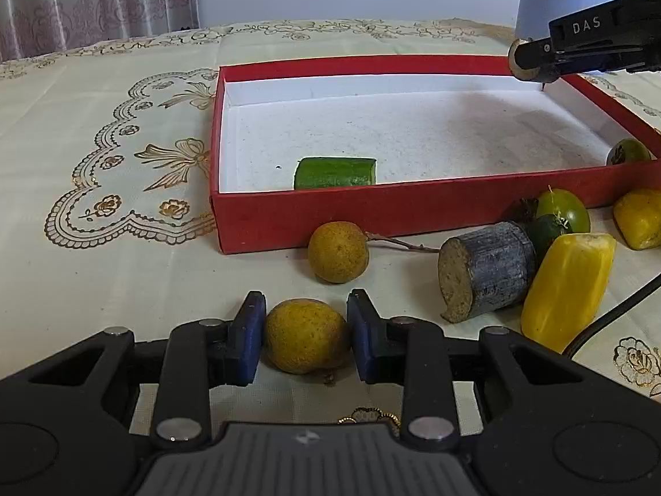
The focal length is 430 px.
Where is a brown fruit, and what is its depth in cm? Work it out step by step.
Location: (339, 252)
Edge pixels: (306, 252), (369, 252)
Apparent size = 369 - 306 = 63 px
Physical size: about 2.7 cm
Distance from the camera = focal length * physical size / apparent size = 430 * 2.7 / 63 = 18.4 cm
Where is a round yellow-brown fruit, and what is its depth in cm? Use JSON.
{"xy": [305, 336], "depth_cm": 13.2}
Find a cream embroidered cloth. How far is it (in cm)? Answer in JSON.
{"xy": [23, 191], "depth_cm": 25.2}
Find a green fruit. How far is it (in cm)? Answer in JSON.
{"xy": [627, 152], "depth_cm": 22.7}
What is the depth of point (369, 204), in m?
0.192
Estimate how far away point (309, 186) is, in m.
0.195
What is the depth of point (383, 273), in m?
0.190
